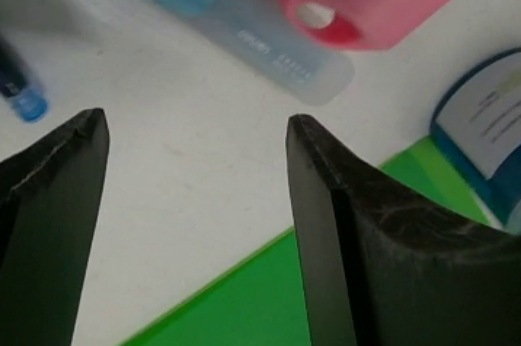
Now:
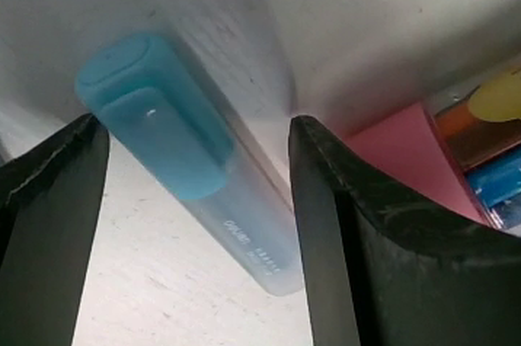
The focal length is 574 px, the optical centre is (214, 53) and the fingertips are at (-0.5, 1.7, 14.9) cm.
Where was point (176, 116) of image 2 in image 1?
out of view
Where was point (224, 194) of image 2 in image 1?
[228, 1]
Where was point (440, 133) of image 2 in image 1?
out of view
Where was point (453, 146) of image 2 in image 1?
out of view
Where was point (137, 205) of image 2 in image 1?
[136, 58]
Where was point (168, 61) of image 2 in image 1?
out of view
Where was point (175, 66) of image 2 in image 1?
out of view
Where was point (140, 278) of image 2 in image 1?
[156, 147]
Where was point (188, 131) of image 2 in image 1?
out of view
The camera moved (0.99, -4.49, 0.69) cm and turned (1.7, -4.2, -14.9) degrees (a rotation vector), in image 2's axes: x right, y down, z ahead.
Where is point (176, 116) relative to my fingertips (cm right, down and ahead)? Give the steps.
In image 1: out of view, so can't triangulate
Depth ~ 12.9 cm
Right of the camera = (x - centre x) * depth / focal length = (176 - 214) * 12.9 / 574 = -0.9 cm
Down from the camera = (y - centre y) * depth / focal length = (116 - 53) * 12.9 / 574 = 1.4 cm
From the fingertips = (right, down, depth) - fingertips = (-0.9, 1.4, 12.9) - (-0.5, 1.7, 14.9) = (-0.4, -0.3, -2.0) cm
Between the fingers? maybe
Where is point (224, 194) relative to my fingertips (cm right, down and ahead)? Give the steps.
In image 1: (228, 1)
Lens distortion: small
Corrected for the turn = (228, 1) rotated by (-1.7, 4.2, 14.9) degrees = (280, 29)
Parallax in y = 29 - 194 = -165 px
Pixels from centre = 29 - 53 = -24 px
Depth = (focal length * move down - pixels from centre * move ahead) / parallax = (574 * (-4.49) - (-24) * 0.69) / (-165) = (-2577.26 - (-16.56)) / (-165) = -2560.7 / (-165) = 15.5 cm
Right of the camera = (x - centre x) * depth / focal length = (224 - 214) * 15.5 / 574 = 0.3 cm
Down from the camera = (y - centre y) * depth / focal length = (194 - 53) * 15.5 / 574 = 3.8 cm
From the fingertips = (right, down, depth) - fingertips = (0.3, 3.8, 15.5) - (-0.5, 1.7, 14.9) = (0.8, 2.1, 0.6) cm
Between the fingers? maybe
